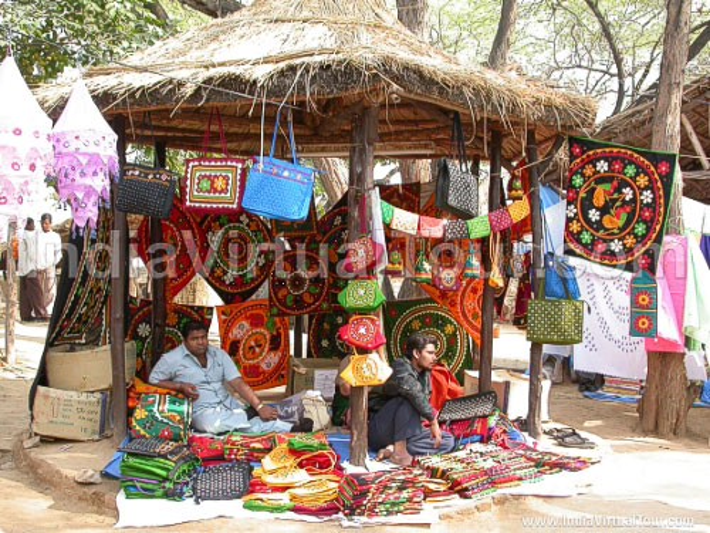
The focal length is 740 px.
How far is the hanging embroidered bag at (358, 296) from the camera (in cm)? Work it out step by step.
Endpoints: (337, 296), (385, 296)
Physical size ~ 31.6 cm
Apparent size = 385 - 337 = 48 px
Distance = focal length * physical size / apparent size = 740 * 31.6 / 48 = 487.2 cm
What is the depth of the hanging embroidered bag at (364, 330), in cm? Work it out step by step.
Endpoints: (337, 333), (384, 334)
Physical size ~ 30.5 cm
Apparent size = sqrt((384 - 337)**2 + (334 - 333)**2) = 47 px
Distance = focal length * physical size / apparent size = 740 * 30.5 / 47 = 480.2 cm
